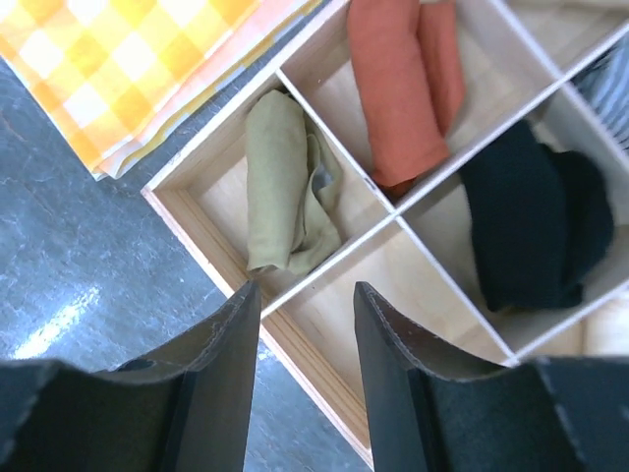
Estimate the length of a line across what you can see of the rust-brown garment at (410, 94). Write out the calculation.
Physical size ≈ 6.1 cm
Opposite edges: (362, 100), (464, 88)
Apparent size = sqrt((464 - 362)^2 + (100 - 88)^2) = 103 px
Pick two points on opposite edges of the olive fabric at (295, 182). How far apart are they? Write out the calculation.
Physical size ≈ 6.2 cm
Opposite edges: (246, 183), (340, 182)
Apparent size = sqrt((340 - 246)^2 + (183 - 182)^2) = 94 px
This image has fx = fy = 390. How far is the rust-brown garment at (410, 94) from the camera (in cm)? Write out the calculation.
Depth = focal length * physical size / apparent size = 390 * 6.1 / 103 = 23.1 cm
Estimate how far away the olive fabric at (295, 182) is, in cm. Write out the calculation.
Depth = focal length * physical size / apparent size = 390 * 6.2 / 94 = 25.7 cm
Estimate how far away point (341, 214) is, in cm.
27.0
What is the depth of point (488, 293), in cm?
23.4
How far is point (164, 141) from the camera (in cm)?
28.6
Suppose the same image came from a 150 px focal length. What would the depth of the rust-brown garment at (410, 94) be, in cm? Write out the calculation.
Depth = focal length * physical size / apparent size = 150 * 6.1 / 103 = 8.9 cm
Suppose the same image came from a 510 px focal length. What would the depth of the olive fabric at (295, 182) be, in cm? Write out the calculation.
Depth = focal length * physical size / apparent size = 510 * 6.2 / 94 = 33.6 cm
